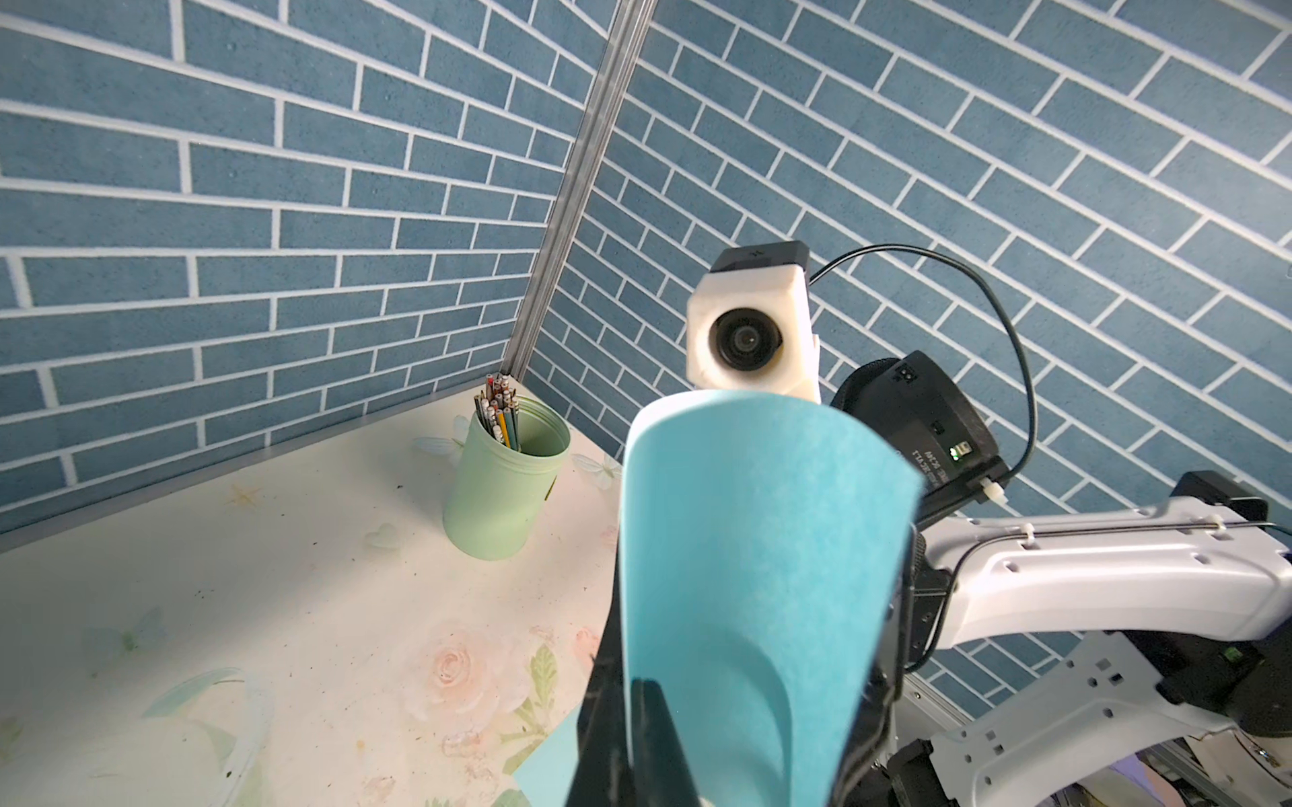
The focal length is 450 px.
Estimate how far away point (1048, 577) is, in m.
0.248
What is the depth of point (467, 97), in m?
0.482
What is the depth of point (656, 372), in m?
0.753
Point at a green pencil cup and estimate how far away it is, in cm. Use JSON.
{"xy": [505, 483], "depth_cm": 46.8}
